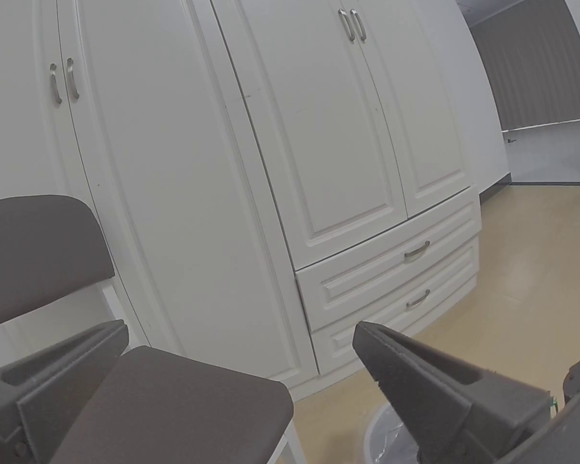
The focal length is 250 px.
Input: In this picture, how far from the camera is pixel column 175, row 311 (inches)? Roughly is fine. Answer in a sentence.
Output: From the viewpoint of this photo, pixel column 175, row 311 is 21 inches away.
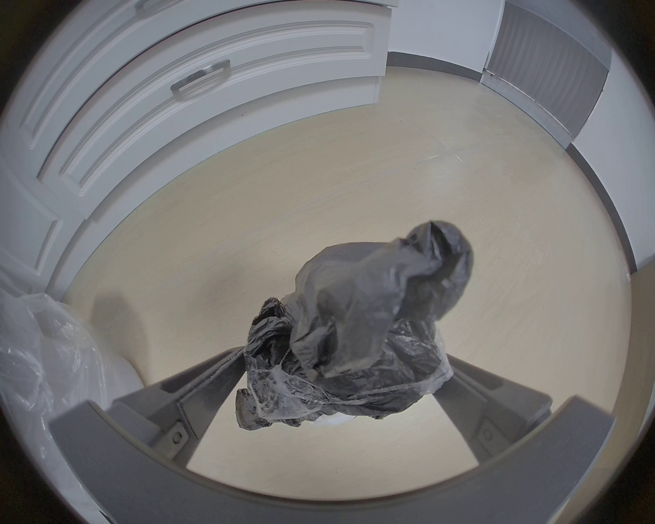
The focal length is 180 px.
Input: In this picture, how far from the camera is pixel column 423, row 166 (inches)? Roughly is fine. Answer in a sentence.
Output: From the viewpoint of this photo, pixel column 423, row 166 is 11 inches away.
